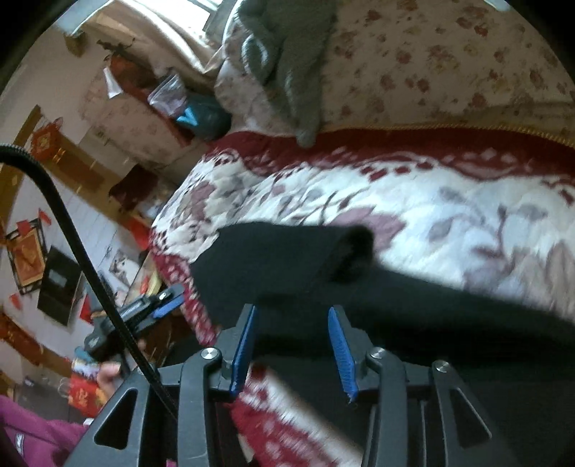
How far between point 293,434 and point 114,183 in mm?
2076

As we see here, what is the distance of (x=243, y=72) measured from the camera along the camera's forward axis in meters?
0.53

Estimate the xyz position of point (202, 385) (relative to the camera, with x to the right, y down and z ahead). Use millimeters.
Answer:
(-29, 43, 60)

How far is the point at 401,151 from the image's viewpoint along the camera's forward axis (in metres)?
0.26

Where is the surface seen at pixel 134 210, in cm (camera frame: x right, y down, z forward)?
(-105.9, -30.9, 122.4)

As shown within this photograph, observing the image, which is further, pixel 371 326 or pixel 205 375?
pixel 371 326

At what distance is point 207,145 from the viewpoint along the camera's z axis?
122.2cm

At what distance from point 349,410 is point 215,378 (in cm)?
11.8

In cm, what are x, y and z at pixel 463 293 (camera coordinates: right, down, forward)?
(10.6, 2.3, 10.3)

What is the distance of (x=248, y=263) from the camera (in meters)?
0.26

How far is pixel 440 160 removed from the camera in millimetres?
206

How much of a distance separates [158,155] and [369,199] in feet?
5.33

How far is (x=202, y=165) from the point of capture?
68.9cm

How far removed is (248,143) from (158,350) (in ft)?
2.85

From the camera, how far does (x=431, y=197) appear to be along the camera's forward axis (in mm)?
185

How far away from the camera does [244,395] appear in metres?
0.20

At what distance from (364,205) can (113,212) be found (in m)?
2.03

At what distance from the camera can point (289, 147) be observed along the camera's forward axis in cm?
51.4

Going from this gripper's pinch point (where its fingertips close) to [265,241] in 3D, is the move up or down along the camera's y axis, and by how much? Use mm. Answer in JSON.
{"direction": "up", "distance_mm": 54}

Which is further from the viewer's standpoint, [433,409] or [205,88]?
[205,88]

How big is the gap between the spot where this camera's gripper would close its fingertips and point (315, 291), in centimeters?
4.9

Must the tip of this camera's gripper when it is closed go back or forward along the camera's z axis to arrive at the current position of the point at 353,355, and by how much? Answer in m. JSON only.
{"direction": "back", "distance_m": 0.053}

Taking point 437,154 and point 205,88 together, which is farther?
point 205,88

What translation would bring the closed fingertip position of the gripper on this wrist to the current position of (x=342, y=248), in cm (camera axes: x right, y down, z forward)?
(4.3, -4.3, 5.0)

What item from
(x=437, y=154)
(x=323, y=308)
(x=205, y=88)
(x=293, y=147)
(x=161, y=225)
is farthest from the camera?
(x=205, y=88)

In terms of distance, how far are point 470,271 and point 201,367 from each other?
17.7 centimetres

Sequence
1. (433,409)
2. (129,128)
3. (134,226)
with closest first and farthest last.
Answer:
1. (433,409)
2. (129,128)
3. (134,226)
